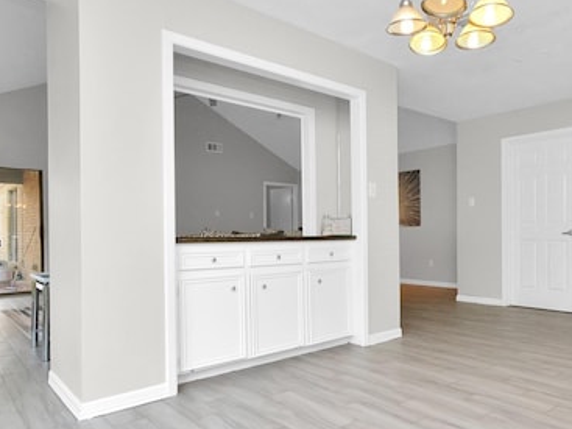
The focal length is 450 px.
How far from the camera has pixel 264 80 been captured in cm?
407

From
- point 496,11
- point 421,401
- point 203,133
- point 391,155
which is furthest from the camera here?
point 203,133

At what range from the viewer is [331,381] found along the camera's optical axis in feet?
9.53

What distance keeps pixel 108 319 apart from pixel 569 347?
344 cm

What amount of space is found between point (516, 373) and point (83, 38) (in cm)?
332

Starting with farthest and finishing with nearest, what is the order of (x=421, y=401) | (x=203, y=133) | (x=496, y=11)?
1. (x=203, y=133)
2. (x=421, y=401)
3. (x=496, y=11)

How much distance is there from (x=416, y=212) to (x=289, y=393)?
6.06 metres

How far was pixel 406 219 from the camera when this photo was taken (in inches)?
329

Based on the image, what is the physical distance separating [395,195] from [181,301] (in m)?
2.09

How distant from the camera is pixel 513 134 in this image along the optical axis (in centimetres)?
533

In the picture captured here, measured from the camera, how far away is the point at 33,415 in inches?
104

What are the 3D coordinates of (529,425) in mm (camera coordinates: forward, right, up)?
(2061, 1213, -1053)

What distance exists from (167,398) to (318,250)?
151cm

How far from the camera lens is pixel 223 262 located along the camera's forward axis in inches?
124

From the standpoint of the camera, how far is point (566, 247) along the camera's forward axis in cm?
483

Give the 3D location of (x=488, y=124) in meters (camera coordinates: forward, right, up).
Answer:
(5.61, 2.67, 1.19)

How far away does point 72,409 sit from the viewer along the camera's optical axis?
2664 millimetres

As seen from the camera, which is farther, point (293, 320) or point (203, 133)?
point (203, 133)

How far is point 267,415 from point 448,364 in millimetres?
1461

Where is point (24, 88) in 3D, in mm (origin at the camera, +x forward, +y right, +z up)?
(7962, -4017, 1973)

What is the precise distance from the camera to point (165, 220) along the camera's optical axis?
286 centimetres

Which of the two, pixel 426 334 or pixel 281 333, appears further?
pixel 426 334

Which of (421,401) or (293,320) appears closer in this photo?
(421,401)
